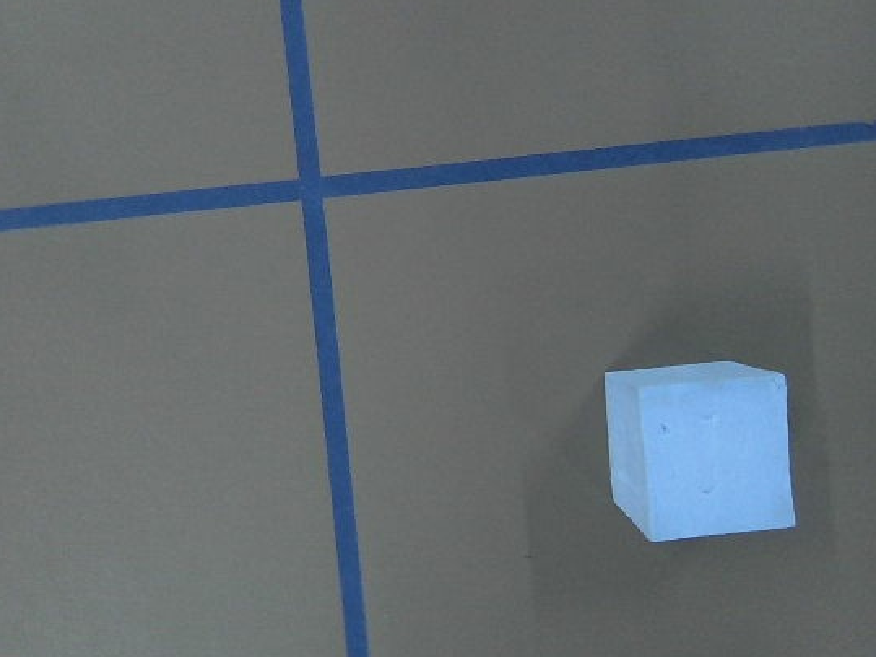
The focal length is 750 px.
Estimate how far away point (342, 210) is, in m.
0.350
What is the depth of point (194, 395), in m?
0.349
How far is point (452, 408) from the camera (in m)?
0.355
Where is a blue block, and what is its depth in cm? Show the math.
Position in the image: (698, 431)
Edge pixels: (609, 457), (786, 444)
Span in pixels = √((786 − 609)² + (457 − 444)²) = 177 px
Real span ≈ 7.6 cm
Depth = focal length × real span ÷ span in pixels = 750 × 7.6 ÷ 177 = 32.2 cm
